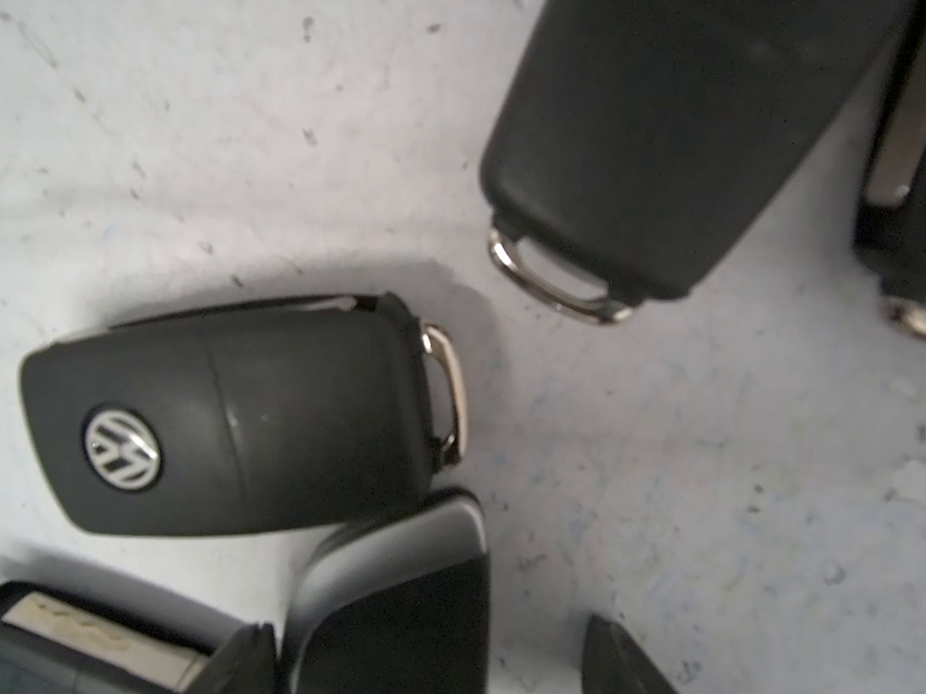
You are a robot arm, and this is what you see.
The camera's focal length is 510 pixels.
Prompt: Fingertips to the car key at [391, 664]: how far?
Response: 1.5 centimetres

